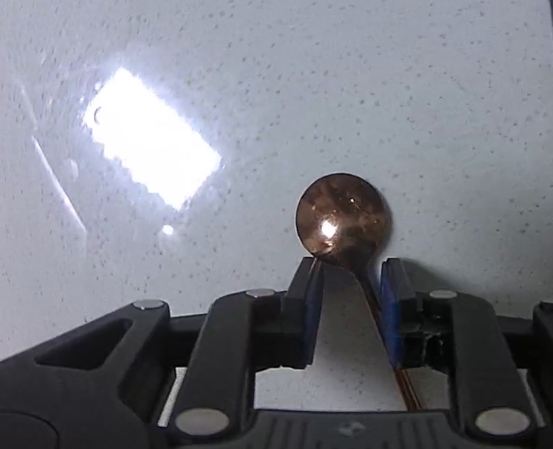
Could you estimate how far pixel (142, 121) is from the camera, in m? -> 0.183 m
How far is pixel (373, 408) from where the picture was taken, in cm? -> 17.5 cm
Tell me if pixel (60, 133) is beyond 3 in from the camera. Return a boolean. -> true
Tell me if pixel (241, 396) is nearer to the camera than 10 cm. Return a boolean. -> true
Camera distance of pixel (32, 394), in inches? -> 2.7 in
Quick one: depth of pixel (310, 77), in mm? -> 171 mm
